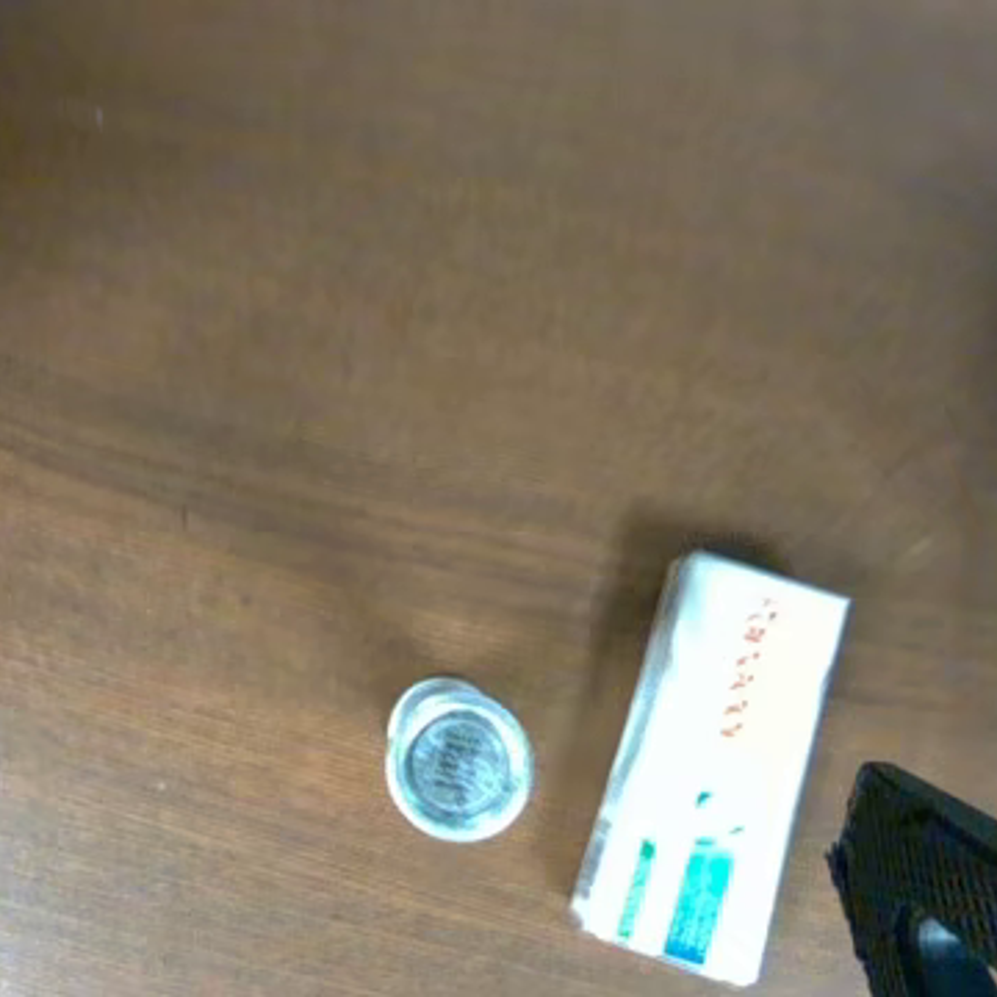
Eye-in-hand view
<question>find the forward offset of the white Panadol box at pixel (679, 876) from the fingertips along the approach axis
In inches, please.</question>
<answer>4.8in.</answer>
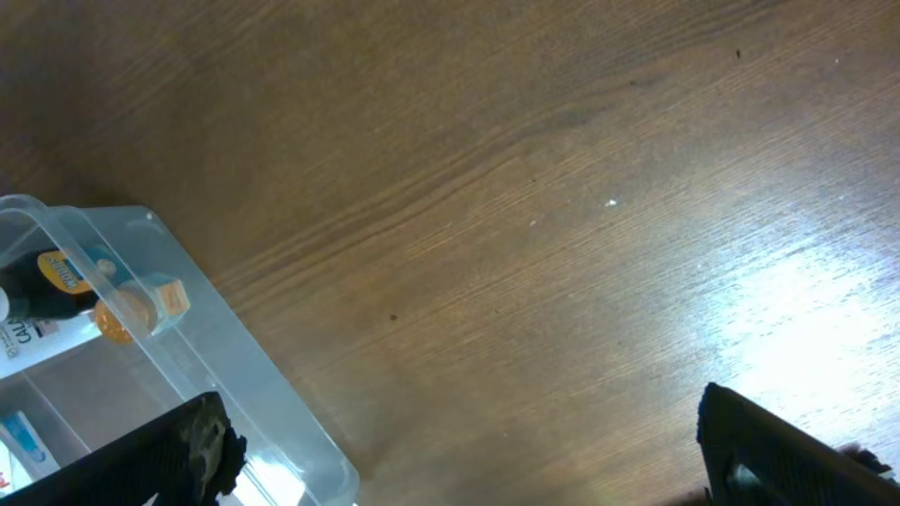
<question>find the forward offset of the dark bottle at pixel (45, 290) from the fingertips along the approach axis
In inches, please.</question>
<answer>7.6in.</answer>
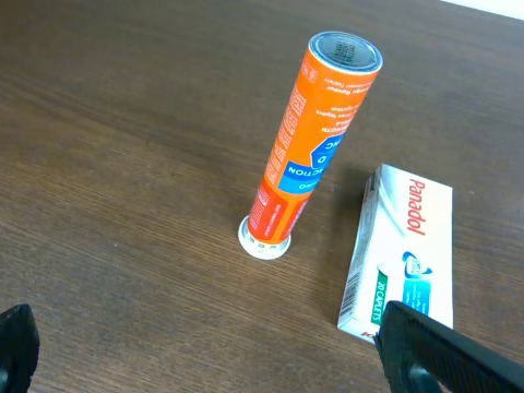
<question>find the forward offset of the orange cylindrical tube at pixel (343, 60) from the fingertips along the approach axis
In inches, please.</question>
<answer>2.7in.</answer>
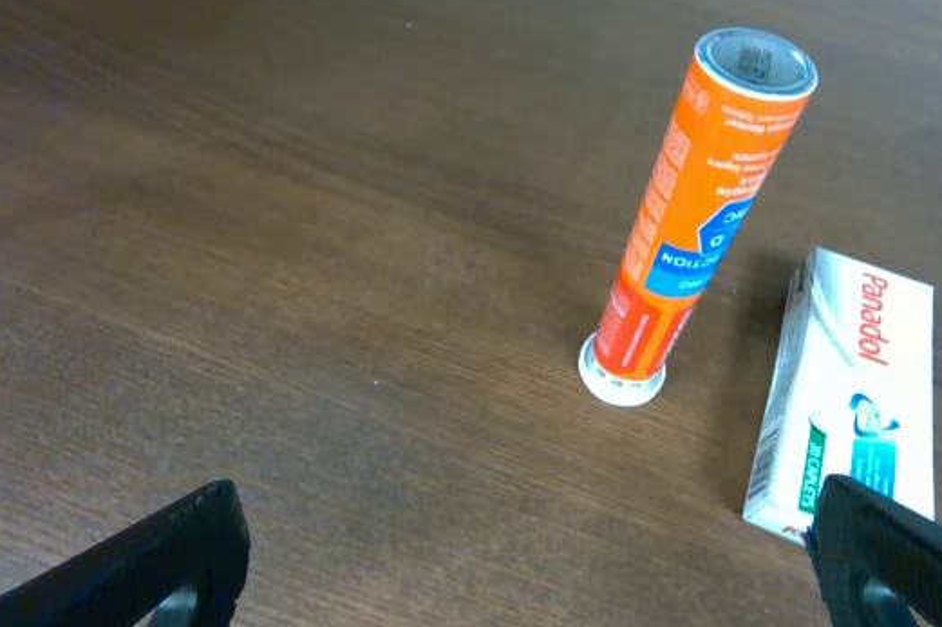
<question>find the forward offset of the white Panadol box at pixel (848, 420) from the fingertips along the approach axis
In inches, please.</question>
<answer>3.7in.</answer>
